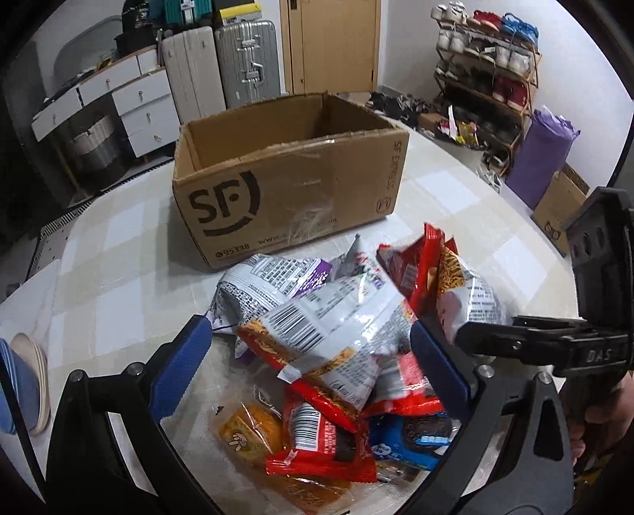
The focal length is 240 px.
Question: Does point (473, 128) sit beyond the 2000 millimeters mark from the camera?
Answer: no

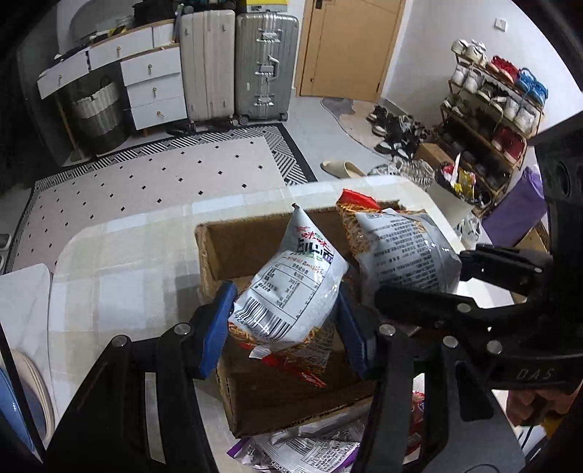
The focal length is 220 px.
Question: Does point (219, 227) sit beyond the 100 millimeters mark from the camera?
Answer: yes

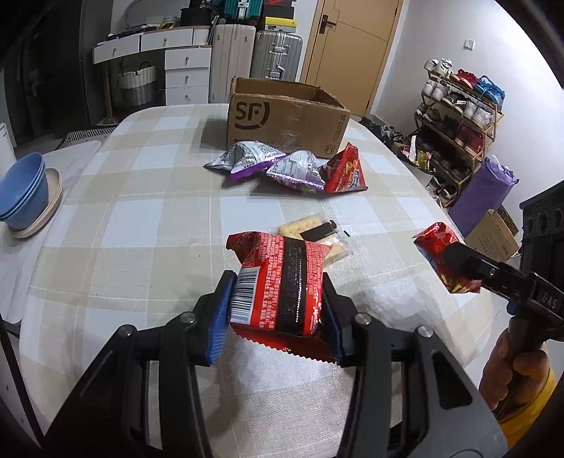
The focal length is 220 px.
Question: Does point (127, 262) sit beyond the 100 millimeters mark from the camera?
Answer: yes

